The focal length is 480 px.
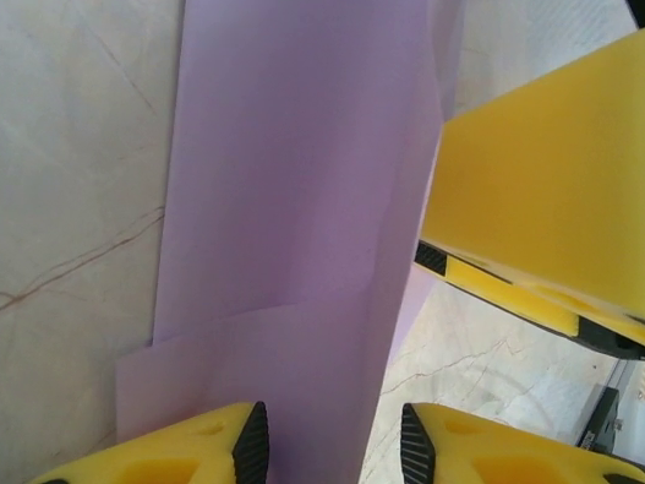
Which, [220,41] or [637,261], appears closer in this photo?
[637,261]

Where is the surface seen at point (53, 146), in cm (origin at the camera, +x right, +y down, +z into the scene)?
(-3.8, -1.3, 6.7)

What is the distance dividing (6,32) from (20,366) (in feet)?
0.147

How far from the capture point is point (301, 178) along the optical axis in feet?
0.341

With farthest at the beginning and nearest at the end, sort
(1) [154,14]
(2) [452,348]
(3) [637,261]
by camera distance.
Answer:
(2) [452,348] > (1) [154,14] > (3) [637,261]

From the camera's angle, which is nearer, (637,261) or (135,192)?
(637,261)

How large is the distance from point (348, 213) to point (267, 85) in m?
0.033

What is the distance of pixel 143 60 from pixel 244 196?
0.030m

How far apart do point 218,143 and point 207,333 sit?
0.116 ft

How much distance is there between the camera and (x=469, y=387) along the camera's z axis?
0.191 m

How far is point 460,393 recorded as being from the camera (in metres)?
0.186

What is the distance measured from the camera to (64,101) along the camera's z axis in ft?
0.222

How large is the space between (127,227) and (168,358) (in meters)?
0.025

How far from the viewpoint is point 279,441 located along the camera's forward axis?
0.098 meters

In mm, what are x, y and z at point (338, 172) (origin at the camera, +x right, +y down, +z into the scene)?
(4, -16, 109)

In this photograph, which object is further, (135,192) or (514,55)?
(514,55)

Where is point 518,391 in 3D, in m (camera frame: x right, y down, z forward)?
(0.099, 0.075, 0.240)

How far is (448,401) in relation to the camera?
178mm

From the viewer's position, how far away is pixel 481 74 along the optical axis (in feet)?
0.534

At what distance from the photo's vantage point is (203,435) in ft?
0.249

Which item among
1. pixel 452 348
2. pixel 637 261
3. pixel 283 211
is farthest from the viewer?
pixel 452 348

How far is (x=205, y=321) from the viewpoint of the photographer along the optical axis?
9.1cm

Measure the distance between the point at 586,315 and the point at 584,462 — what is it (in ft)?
0.085
